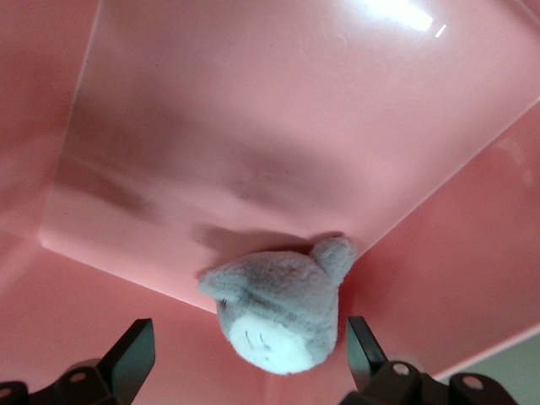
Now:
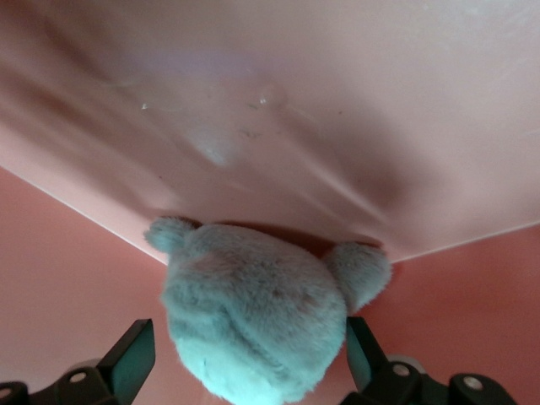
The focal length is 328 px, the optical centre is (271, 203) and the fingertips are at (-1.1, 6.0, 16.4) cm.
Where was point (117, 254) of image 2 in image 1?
[179, 313]
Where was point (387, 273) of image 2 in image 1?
[350, 249]
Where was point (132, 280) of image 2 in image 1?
[193, 330]
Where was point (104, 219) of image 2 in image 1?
[165, 288]
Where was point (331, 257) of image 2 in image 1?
[312, 252]
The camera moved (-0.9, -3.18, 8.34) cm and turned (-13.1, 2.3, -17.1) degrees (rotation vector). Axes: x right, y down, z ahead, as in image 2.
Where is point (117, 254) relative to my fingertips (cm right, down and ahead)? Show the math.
Match in image 1: (179, 313)
Lens distortion: small
With the camera's turn undone = (179, 313) rotated by (13.1, -2.3, 17.1) degrees = (152, 204)
Shift in y = 204 - 254 = -50 px
Pixels from centre = 204 - 203 = 1 px
Depth = (focal length * move down - pixels from centre * move ahead) / shift = (328 * (-3.18) - 1 * 8.34) / (-50) = (-1043.04 - 8.34) / (-50) = -1051.38 / (-50) = 21.0 cm
Right of the camera = (x - centre x) * depth / focal length = (117 - 271) * 21.0 / 328 = -9.9 cm
Down from the camera = (y - centre y) * depth / focal length = (254 - 203) * 21.0 / 328 = 3.3 cm
From the fingertips = (right, down, depth) - fingertips = (-9.9, 3.3, 21.0) - (-1.1, 6.0, 16.4) = (-8.8, -2.7, 4.6) cm
Between the fingers? no
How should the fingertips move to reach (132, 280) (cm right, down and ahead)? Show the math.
Match in image 1: (193, 330)
Lens distortion: small
With the camera's turn undone = (193, 330) rotated by (13.1, -2.3, 17.1) degrees = (162, 223)
Shift in y = 223 - 280 = -57 px
Pixels from centre = 223 - 203 = 20 px
Depth = (focal length * move down - pixels from centre * move ahead) / shift = (328 * (-3.18) - 20 * 8.34) / (-57) = (-1043.04 - 166.8) / (-57) = -1209.84 / (-57) = 21.2 cm
Right of the camera = (x - centre x) * depth / focal length = (132 - 271) * 21.2 / 328 = -9.0 cm
Down from the camera = (y - centre y) * depth / focal length = (280 - 203) * 21.2 / 328 = 5.0 cm
From the fingertips = (right, down, depth) - fingertips = (-9.0, 5.0, 21.2) - (-1.1, 6.0, 16.4) = (-7.9, -1.0, 4.8) cm
Between the fingers? no
